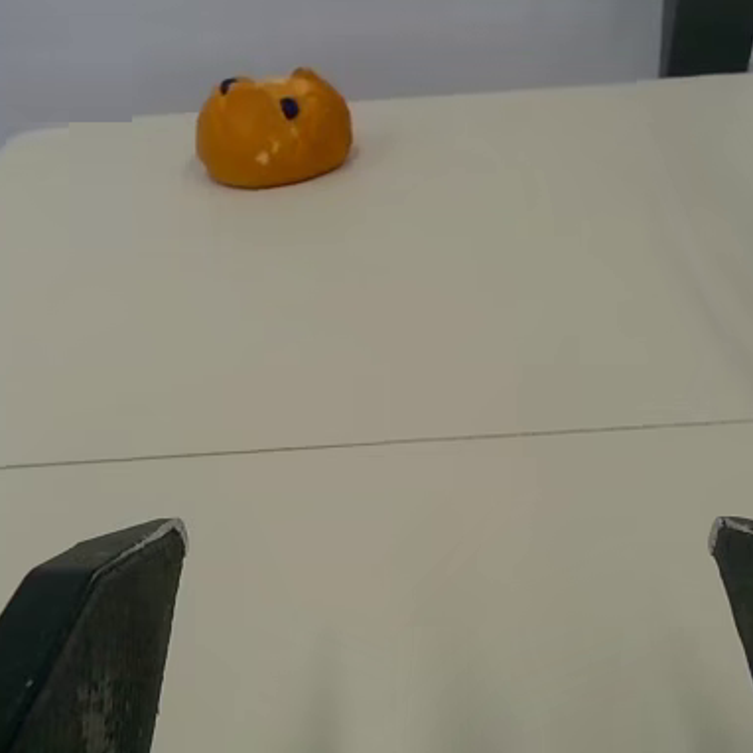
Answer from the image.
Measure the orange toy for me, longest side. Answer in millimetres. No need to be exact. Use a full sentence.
The estimated length of the orange toy is 85 mm.
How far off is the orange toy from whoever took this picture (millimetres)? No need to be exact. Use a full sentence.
The camera is separated from the orange toy by 398 mm.
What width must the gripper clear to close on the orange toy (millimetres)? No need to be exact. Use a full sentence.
To grasp the orange toy, the gripper must open about 55 mm.
